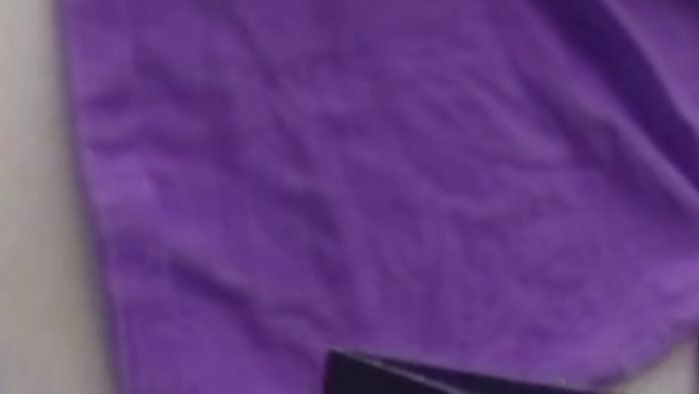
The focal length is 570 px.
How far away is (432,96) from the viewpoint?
0.227 metres

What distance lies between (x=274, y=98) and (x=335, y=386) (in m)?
0.114

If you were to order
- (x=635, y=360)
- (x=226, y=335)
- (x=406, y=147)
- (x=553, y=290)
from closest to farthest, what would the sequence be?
1. (x=226, y=335)
2. (x=406, y=147)
3. (x=553, y=290)
4. (x=635, y=360)

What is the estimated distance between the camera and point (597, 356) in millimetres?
289

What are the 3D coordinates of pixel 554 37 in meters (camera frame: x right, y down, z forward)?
(0.107, -0.077, 0.266)

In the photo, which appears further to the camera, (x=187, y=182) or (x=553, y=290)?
(x=553, y=290)

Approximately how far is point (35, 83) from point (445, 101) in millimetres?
156

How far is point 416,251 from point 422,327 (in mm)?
31

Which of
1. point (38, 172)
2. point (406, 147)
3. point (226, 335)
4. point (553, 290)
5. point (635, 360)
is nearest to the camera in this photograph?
point (38, 172)

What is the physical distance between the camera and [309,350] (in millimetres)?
202

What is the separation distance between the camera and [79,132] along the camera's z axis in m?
0.162

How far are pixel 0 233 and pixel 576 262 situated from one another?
0.841ft

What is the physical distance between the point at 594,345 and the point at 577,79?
13.6cm

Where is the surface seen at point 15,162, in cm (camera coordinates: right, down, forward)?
(-10.1, -1.2, 15.2)

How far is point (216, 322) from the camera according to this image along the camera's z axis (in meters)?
0.185

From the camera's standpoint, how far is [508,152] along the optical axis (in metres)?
0.248

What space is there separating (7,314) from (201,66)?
0.340 ft

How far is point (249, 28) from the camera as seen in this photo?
0.188 meters

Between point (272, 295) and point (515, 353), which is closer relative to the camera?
point (272, 295)

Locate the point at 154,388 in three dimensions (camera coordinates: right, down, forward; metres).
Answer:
(-0.062, 0.064, 0.174)

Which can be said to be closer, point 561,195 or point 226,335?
point 226,335

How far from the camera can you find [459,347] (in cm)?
23.7

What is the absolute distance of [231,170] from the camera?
187 millimetres
